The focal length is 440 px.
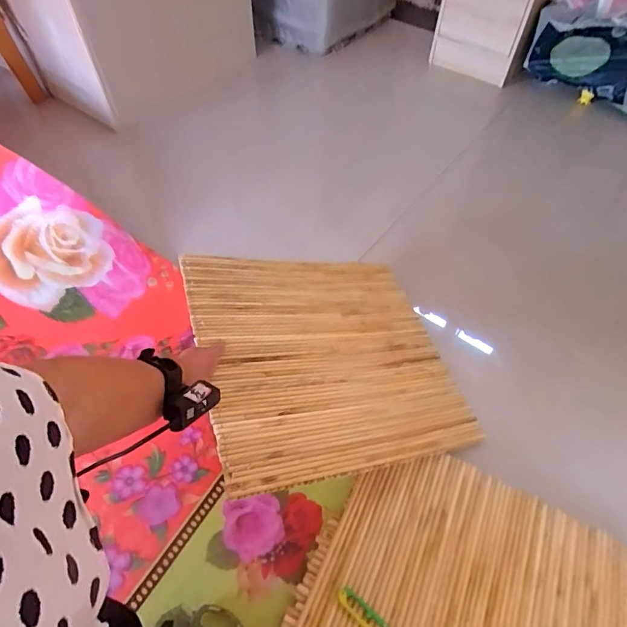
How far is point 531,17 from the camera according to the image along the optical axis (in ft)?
4.417

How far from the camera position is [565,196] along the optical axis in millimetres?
1839

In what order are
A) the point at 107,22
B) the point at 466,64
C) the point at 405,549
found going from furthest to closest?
the point at 466,64 → the point at 107,22 → the point at 405,549

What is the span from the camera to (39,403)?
0.266 m

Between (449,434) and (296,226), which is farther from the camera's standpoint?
(296,226)

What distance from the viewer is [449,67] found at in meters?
1.539

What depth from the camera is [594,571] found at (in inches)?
24.39

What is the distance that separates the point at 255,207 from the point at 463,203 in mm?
923

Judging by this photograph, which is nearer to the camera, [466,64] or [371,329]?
[371,329]

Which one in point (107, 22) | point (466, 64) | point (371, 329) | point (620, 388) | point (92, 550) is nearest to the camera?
point (92, 550)

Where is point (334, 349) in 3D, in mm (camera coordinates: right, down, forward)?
(37, 63, 769)

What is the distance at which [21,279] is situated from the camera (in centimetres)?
92.8

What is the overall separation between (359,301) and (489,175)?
1225mm

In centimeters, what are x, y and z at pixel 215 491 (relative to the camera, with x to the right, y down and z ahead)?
(-15.7, 28.5, 69.9)

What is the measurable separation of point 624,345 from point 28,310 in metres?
2.447

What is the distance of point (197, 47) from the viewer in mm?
1428

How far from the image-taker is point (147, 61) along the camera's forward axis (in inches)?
57.95

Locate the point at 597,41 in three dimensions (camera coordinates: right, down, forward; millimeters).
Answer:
(805, -771, 1235)

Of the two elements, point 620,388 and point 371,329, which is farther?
point 620,388

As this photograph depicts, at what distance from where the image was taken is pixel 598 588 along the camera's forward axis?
60.9 cm

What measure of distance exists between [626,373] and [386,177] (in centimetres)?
151.2

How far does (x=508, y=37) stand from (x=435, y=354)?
118.5cm

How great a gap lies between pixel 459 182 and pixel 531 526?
1460mm
